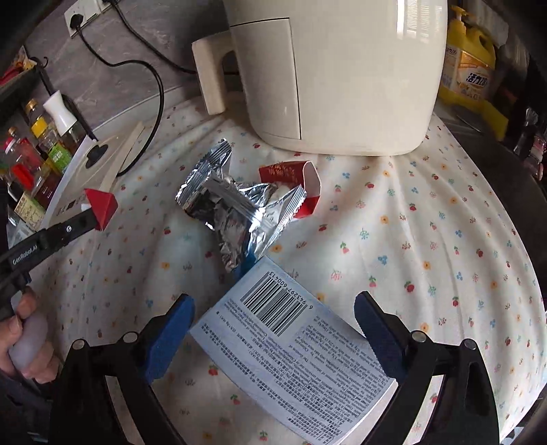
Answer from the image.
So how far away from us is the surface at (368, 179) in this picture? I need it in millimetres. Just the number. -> 165
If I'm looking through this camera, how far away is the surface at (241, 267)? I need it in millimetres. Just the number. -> 130
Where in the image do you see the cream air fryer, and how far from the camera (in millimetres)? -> (335, 68), 110mm
